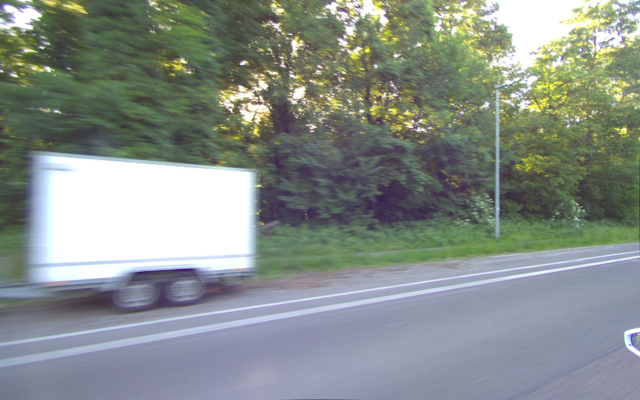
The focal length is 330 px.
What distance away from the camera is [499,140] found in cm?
2288

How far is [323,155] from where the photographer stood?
48.4 feet

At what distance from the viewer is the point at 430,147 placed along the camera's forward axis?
60.3ft

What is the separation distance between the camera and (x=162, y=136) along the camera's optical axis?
11147 mm

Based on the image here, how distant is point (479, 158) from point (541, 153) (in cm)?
963

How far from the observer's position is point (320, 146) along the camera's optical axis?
15.3 metres

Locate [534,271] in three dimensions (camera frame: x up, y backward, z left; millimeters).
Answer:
(-1602, -7917, -5118)

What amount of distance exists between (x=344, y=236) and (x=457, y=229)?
7.17 m

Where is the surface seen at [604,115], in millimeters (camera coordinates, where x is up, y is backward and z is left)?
(6407, -25092, -21553)

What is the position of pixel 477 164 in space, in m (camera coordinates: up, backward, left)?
(2.29, -20.43, -9.65)

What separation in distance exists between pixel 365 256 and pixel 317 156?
6.12 metres

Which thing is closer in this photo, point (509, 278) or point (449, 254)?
point (509, 278)

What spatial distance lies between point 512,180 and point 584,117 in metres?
7.34

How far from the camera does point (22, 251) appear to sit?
9.38 m

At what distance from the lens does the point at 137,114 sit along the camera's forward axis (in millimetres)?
9725

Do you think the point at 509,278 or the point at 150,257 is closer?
the point at 150,257

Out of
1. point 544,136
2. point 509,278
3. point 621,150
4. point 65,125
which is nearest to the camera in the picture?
point 509,278

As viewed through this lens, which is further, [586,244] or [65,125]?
[586,244]

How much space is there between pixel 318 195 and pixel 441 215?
23.6 ft

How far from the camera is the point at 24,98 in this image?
8815 millimetres

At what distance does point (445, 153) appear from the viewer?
18.1m

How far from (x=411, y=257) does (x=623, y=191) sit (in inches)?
1575

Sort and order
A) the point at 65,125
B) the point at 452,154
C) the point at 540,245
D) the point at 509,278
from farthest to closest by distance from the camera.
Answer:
the point at 452,154, the point at 540,245, the point at 65,125, the point at 509,278
